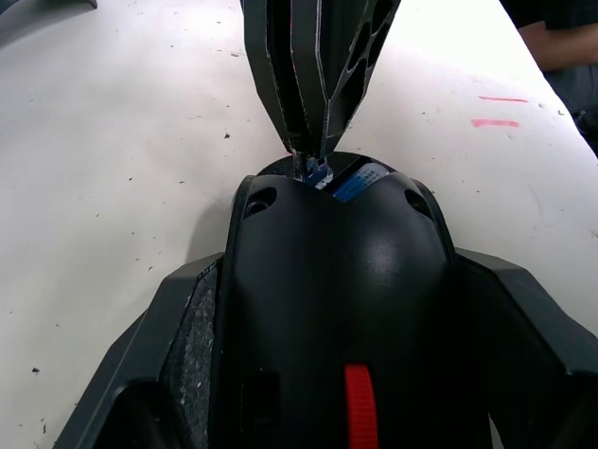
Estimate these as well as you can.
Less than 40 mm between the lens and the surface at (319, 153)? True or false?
false

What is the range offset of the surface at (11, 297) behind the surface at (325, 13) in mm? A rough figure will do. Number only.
31

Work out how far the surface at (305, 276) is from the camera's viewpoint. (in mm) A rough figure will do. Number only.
81

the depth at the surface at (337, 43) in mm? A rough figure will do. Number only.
75

